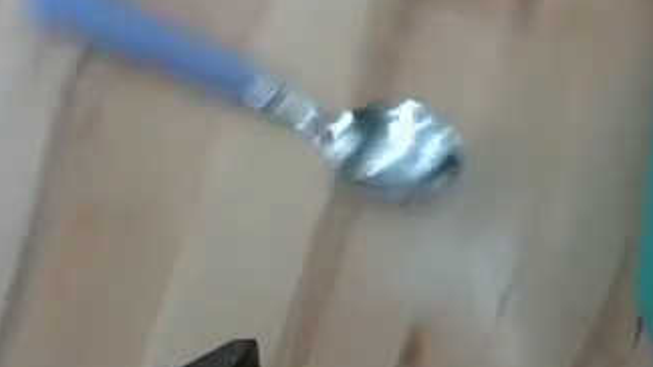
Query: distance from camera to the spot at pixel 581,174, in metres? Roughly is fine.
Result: 0.24m
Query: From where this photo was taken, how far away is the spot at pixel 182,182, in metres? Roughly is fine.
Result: 0.24m
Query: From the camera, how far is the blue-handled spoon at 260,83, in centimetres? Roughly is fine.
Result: 24cm
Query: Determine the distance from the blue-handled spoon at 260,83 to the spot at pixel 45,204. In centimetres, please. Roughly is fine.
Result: 9cm
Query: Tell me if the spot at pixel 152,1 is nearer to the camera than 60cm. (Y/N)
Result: Y
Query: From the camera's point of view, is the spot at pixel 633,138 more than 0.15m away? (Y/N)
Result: Y
